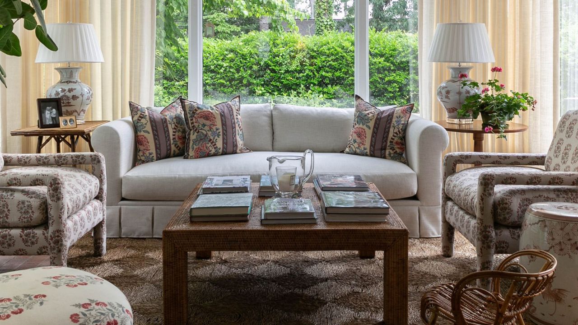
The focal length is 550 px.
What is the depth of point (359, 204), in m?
2.217
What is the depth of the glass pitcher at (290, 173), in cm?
235.2
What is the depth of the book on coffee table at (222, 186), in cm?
264.0
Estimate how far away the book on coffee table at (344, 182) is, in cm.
267.8
